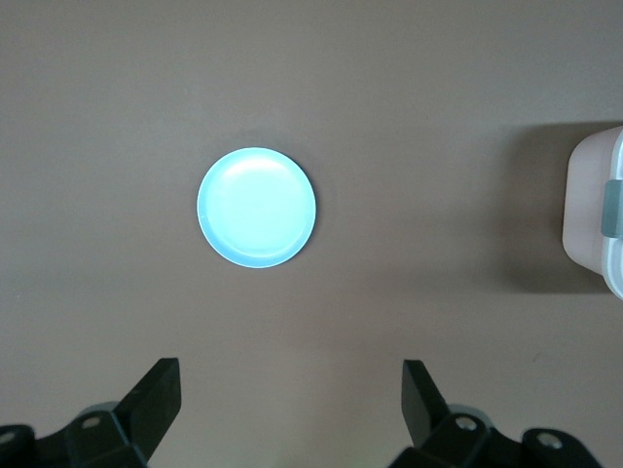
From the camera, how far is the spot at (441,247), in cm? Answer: Close to 58.9 centimeters.
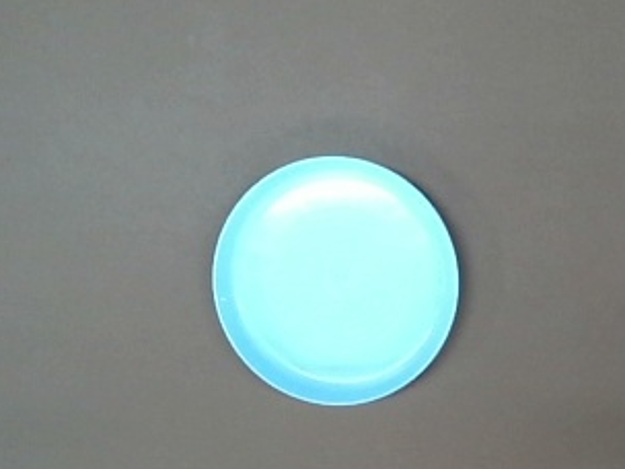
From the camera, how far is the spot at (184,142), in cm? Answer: Close to 64.5 centimeters.
